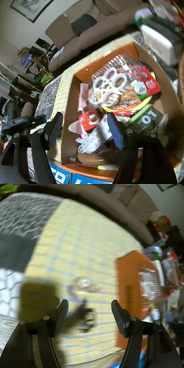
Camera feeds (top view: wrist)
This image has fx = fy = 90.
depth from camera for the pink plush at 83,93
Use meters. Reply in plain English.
Looking through the camera, the pink plush at 83,93 is about 0.266 m away.

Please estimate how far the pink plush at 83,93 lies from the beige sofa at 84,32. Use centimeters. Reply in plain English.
The distance of the pink plush at 83,93 from the beige sofa at 84,32 is about 104.8 cm.

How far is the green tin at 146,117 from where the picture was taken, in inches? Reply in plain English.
The green tin at 146,117 has a depth from the camera of 5.0 in.

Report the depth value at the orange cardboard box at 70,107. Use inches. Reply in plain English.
The camera is separated from the orange cardboard box at 70,107 by 9.6 in.

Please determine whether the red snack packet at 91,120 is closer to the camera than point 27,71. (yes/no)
Yes.

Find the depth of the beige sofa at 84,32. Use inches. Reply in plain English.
The beige sofa at 84,32 is at a depth of 37.7 in.

